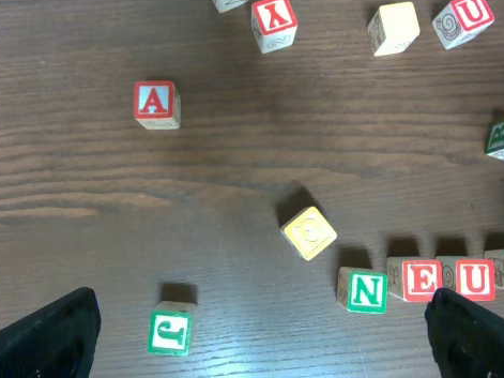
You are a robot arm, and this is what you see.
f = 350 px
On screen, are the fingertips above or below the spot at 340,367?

above

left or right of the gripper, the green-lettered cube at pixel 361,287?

right

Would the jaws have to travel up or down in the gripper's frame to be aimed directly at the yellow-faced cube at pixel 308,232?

down

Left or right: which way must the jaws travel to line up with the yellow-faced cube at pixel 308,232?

right

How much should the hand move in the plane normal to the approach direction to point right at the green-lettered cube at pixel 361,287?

75 millimeters right, 110 millimeters down

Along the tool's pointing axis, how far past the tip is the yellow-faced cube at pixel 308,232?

approx. 148 millimeters

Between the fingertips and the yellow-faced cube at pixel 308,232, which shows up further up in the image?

the yellow-faced cube at pixel 308,232

